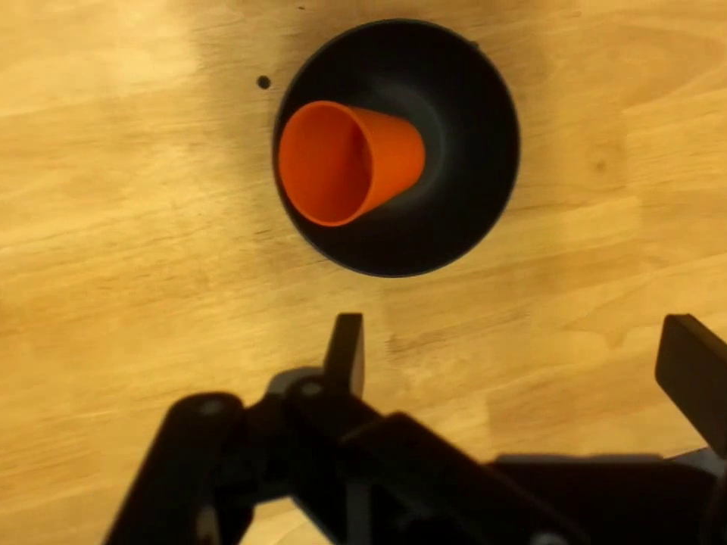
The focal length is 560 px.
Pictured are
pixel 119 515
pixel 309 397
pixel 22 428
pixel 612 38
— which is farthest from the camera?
pixel 22 428

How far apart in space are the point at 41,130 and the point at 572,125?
0.403m

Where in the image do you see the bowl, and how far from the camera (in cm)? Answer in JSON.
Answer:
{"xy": [473, 144], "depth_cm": 42.7}

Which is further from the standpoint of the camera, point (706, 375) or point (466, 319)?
point (466, 319)

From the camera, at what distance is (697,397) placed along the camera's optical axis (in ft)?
0.438

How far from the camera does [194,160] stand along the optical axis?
430 millimetres

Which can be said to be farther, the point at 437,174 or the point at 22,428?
the point at 22,428

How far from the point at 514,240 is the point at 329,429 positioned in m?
0.408

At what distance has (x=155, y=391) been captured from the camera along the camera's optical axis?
1.590 feet

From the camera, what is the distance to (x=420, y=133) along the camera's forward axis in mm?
438

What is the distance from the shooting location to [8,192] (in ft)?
1.386

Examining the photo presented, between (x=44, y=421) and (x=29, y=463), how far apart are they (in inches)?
1.68

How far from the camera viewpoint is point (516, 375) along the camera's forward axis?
52.8cm

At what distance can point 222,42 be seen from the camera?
0.407 metres

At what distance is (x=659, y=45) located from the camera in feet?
1.446

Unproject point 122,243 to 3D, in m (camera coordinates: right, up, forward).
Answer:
(-0.183, 0.022, 0.442)

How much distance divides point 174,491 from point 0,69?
41.3cm

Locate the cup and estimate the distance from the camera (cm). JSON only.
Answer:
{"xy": [396, 156], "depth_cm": 36.9}

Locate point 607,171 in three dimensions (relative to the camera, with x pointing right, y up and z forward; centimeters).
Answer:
(21.4, 8.9, 47.1)
